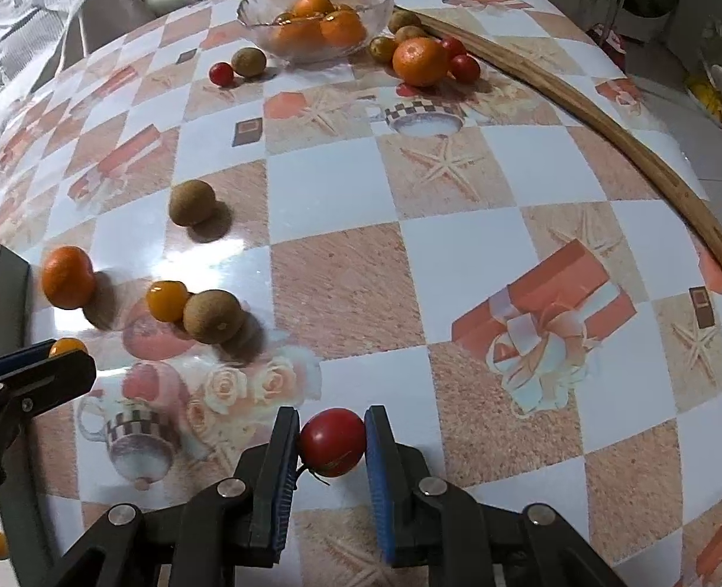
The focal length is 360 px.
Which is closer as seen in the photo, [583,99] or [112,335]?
[112,335]

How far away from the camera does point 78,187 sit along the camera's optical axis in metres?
0.224

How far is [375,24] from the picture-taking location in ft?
0.702

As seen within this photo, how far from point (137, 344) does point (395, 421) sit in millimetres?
139

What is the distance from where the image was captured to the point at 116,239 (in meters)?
0.196

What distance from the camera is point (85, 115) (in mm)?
272

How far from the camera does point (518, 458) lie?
0.134 metres

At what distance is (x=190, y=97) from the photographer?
0.804 ft

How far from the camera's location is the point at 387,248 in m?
0.175

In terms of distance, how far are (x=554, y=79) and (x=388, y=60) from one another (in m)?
0.124

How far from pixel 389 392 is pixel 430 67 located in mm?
197

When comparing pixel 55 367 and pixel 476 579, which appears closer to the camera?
pixel 476 579

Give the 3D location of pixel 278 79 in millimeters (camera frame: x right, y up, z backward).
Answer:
(-59, 165, -238)

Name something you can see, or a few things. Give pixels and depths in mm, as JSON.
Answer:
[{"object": "round red tomato", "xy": [333, 442], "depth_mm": 107}]

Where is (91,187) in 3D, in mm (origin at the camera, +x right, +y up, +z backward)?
(-209, 90, -221)

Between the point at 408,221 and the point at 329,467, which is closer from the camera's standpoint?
the point at 329,467

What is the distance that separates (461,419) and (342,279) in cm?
8.3

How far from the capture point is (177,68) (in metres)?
0.271
